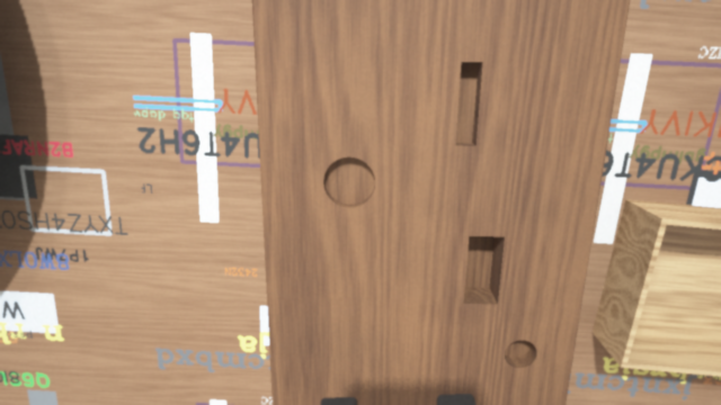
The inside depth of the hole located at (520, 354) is 0.005 m.
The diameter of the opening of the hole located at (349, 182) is 0.014 m.
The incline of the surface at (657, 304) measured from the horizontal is 0°.
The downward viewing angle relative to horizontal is 74°.
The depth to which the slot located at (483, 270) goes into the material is 0.011 m.
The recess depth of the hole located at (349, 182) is 0.003 m.
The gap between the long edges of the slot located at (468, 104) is 0.005 m.
